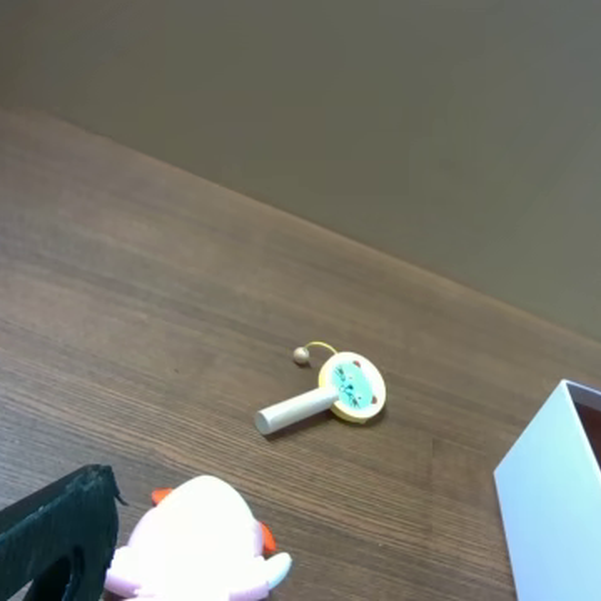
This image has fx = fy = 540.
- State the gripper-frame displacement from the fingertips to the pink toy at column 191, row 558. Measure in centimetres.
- The gripper-frame move from the fingertips to the pink toy at column 191, row 558 is 7.2 cm left, 10.7 cm down and 7.1 cm forward.
